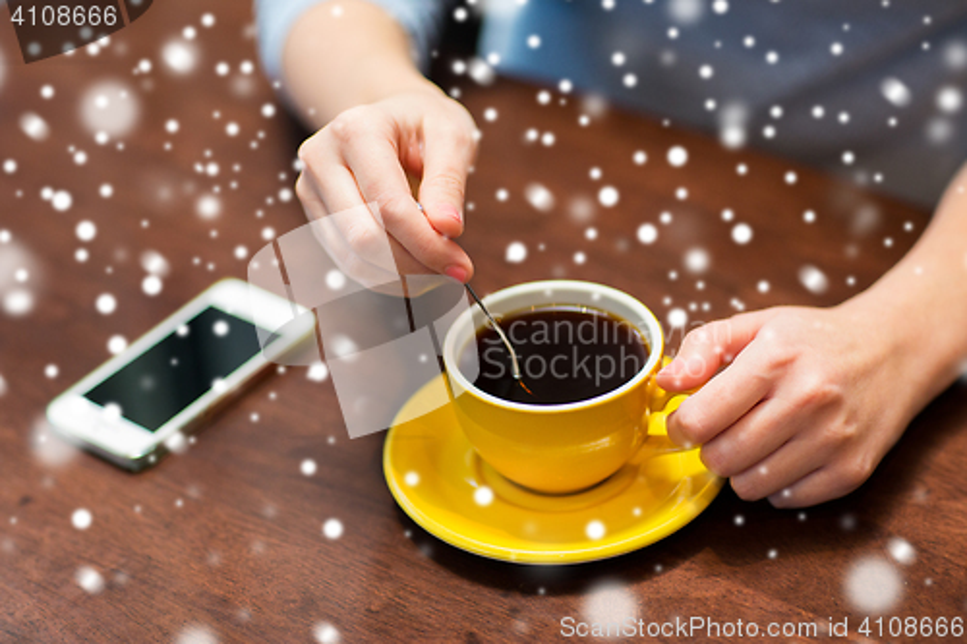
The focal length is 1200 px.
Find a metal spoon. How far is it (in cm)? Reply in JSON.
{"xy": [499, 331], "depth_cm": 51.1}
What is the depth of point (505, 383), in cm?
50.0
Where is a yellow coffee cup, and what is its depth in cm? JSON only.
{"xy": [571, 424], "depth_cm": 46.6}
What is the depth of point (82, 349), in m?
0.594
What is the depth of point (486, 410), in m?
0.476
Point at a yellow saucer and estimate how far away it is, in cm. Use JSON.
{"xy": [530, 515], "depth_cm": 49.3}
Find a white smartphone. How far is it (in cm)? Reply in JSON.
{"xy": [175, 374], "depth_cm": 56.7}
